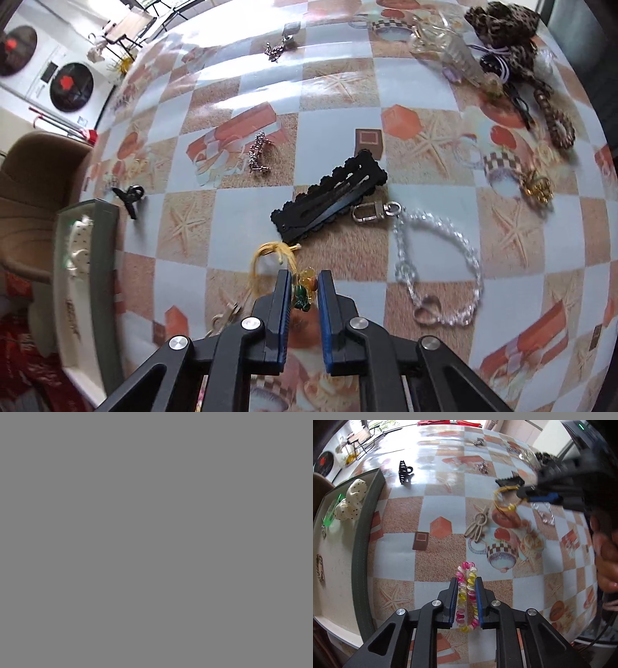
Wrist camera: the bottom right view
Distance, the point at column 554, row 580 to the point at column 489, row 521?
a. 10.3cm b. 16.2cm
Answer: b
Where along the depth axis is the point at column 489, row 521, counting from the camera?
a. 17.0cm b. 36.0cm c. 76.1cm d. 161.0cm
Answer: a
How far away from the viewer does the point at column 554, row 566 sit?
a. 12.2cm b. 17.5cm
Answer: b
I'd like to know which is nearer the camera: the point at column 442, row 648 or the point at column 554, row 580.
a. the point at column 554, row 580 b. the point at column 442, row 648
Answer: b
